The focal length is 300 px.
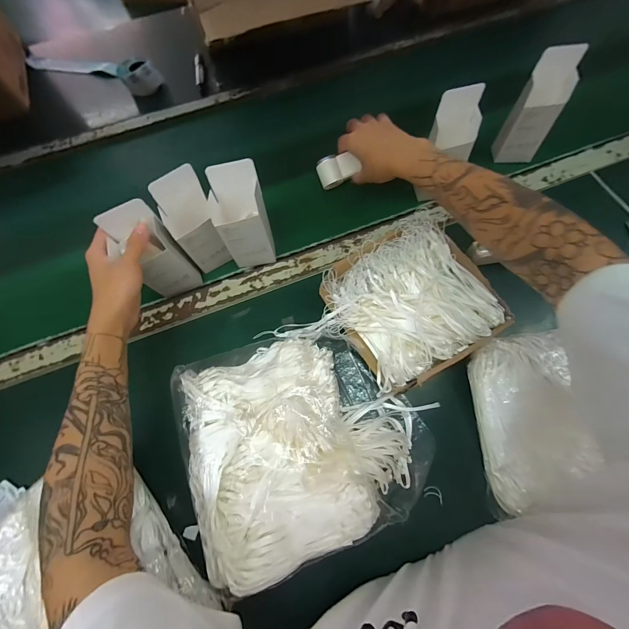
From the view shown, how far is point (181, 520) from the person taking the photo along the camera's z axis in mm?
366

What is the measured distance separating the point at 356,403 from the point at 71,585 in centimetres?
31.5

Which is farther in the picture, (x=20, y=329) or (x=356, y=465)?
(x=20, y=329)

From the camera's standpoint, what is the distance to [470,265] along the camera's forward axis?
42.1cm

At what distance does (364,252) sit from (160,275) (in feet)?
0.96

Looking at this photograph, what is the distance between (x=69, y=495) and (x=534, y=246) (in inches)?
19.22

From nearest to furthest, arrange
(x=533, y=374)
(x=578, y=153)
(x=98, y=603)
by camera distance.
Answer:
(x=98, y=603) → (x=533, y=374) → (x=578, y=153)

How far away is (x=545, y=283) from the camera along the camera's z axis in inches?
11.97

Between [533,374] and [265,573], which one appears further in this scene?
[533,374]

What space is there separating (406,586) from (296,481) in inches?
5.55

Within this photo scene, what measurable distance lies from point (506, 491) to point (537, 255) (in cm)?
26.3

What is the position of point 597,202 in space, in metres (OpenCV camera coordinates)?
(0.482, -0.190, 0.515)

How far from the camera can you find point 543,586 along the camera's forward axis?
0.20 meters

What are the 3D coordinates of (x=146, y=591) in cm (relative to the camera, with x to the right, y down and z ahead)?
(-13.5, 22.2, 24.3)

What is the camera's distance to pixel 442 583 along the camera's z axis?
0.27 m

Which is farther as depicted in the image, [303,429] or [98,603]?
[303,429]

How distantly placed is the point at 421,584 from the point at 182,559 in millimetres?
250

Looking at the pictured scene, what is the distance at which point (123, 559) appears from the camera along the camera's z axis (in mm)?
264

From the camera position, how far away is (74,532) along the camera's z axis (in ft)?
0.84

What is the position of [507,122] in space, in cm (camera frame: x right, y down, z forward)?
(31.7, -31.5, 49.7)

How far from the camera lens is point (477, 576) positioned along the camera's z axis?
252 millimetres

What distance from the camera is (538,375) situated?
34.5 centimetres

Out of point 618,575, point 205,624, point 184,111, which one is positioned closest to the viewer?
point 618,575
